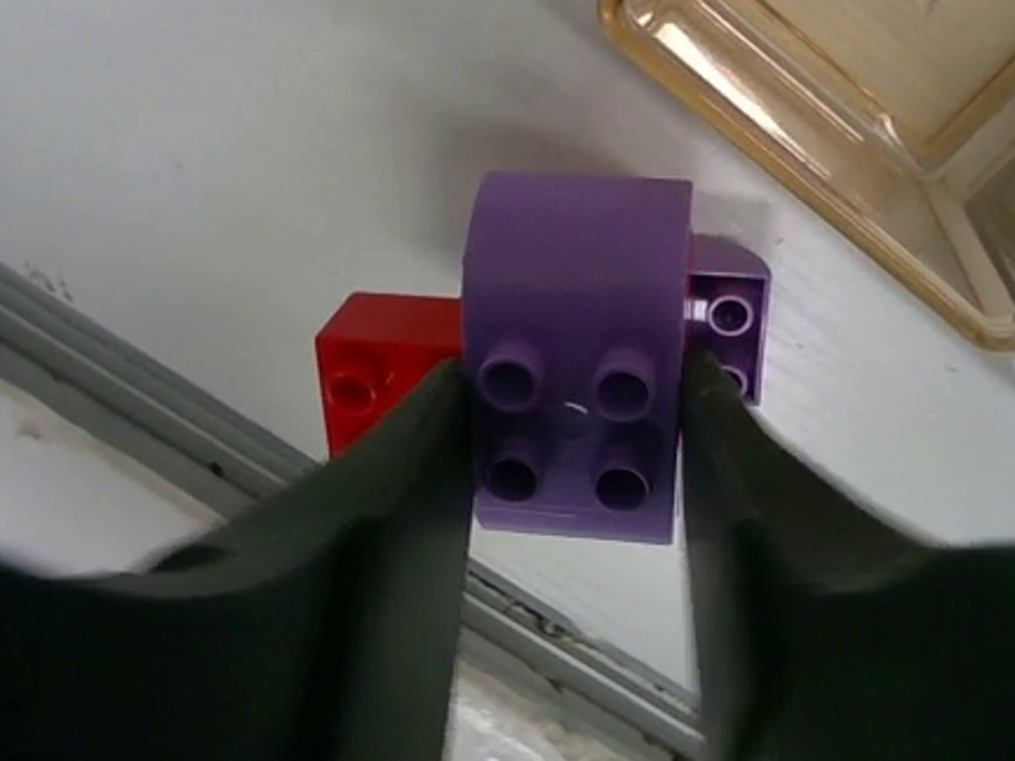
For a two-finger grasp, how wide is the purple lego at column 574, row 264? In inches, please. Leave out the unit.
1.2

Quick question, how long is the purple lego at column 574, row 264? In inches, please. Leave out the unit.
2.1

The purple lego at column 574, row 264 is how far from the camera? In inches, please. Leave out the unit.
5.0

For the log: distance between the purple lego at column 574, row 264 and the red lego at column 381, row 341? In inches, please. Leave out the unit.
1.8

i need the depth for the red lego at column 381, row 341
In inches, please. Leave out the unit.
6.2

